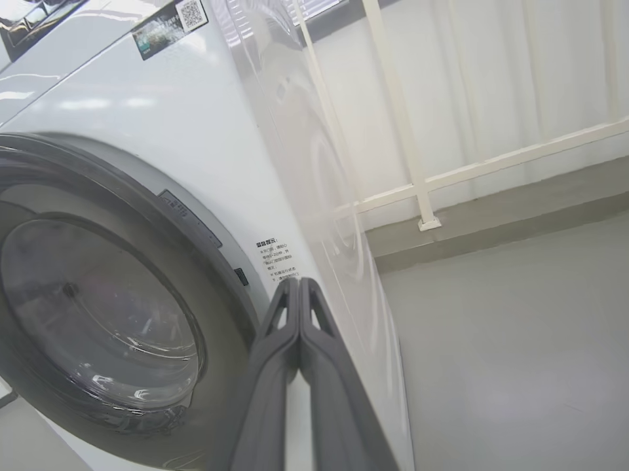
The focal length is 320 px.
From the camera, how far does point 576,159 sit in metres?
1.076

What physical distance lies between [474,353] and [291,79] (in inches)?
25.82

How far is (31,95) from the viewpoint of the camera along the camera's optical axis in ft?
0.881

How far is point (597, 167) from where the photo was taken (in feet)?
3.515

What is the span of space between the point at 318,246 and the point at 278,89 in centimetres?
16.5

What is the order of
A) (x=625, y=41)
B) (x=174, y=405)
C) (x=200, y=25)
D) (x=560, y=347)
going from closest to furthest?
(x=200, y=25)
(x=174, y=405)
(x=560, y=347)
(x=625, y=41)

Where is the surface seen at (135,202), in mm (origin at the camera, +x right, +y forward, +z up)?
(-144, 247, 26)

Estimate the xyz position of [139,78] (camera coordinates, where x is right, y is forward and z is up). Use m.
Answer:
(-0.145, 0.252, 0.130)

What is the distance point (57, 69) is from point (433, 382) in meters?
0.774

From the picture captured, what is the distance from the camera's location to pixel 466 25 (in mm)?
894

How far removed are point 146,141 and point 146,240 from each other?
89 mm

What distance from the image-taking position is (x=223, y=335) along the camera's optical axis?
0.973ft

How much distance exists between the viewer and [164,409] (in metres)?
0.416

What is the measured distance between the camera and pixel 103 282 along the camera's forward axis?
41.3 centimetres

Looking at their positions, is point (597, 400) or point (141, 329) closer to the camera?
point (141, 329)

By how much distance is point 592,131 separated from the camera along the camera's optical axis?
3.084ft

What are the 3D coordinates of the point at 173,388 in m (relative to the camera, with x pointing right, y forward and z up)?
(-0.197, 0.432, -0.216)

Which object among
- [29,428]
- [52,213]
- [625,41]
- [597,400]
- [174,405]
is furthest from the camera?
[29,428]

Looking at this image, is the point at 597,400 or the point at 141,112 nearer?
the point at 141,112

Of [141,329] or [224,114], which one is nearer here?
[224,114]

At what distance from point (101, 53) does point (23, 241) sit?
0.872ft

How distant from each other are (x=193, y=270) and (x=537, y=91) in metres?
1.079

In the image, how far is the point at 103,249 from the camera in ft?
1.219
